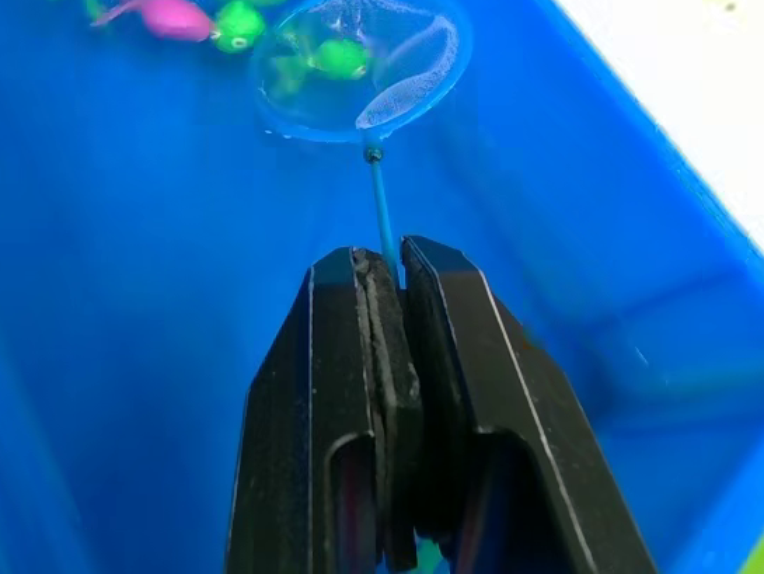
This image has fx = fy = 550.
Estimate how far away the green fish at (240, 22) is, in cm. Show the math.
Real size ≈ 2.1 cm
Endpoints: (217, 46), (254, 8)
Apparent size = sqrt((254 - 217)^2 + (46 - 8)^2) = 53 px
Distance = focal length * real size / apparent size = 550 * 2.1 / 53 = 21.8 cm
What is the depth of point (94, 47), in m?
0.20
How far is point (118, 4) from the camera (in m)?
0.20
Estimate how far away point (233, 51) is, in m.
0.21
